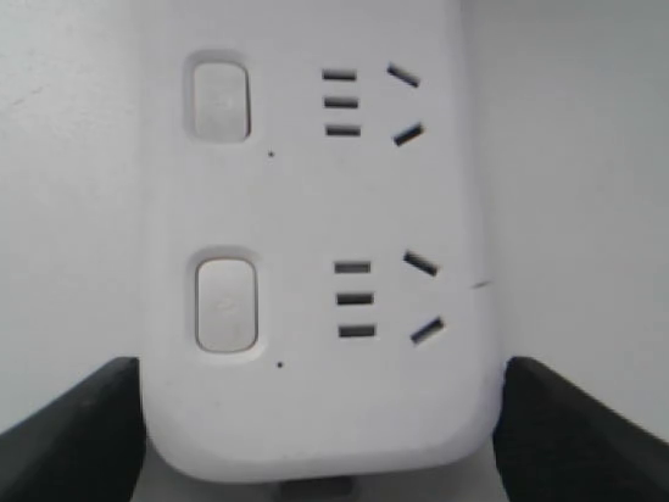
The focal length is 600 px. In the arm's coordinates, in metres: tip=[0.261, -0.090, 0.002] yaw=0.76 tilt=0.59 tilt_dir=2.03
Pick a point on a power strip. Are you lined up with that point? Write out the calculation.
Power strip: at (322, 403)
Where the gripper would land: (327, 425)
Gap right in the picture ≈ -0.003 m
Gap up in the picture ≈ 0.004 m
Picture right, in the arm's axes = (cos(yaw), sin(yaw)) = (cos(0.76), sin(0.76)) = (0.725, 0.689)
Picture up, in the arm's axes = (-sin(yaw), cos(yaw)) = (-0.689, 0.725)
Move = gap right × picture right + gap up × picture up = -0.003 × (0.725, 0.689) + 0.004 × (-0.689, 0.725) = (-0.005, 0.001) m
New position = tip + move = (0.261, -0.090) + (-0.005, 0.001) = (0.256, -0.089) m
Distance to move = √((-0.005)² + 0.001²) = 0.005 m
Lined up (within 0.02 m)? 0.005 < 0.02, so yes
